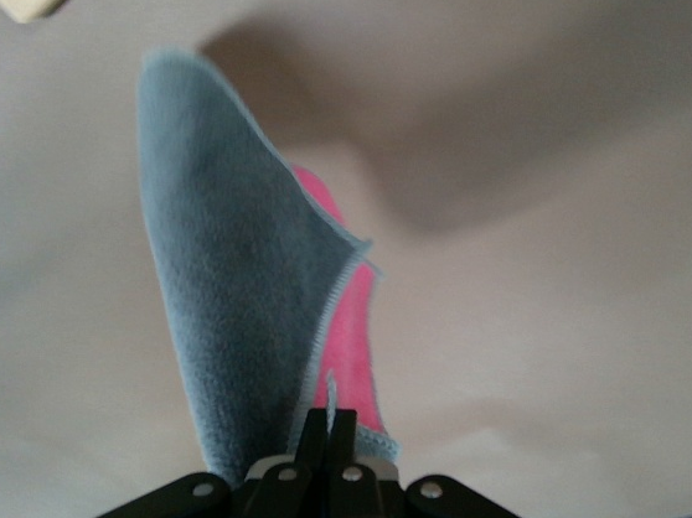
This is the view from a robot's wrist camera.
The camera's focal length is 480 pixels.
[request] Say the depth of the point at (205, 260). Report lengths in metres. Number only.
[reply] 0.174
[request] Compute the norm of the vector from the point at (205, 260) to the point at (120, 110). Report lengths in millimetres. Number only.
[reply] 212
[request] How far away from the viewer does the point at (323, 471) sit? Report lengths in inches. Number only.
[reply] 4.9
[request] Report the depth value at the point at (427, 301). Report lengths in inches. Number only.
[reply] 16.4
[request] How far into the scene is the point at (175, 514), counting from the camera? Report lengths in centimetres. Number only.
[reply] 10.1
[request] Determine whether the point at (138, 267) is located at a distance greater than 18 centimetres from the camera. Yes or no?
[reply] yes
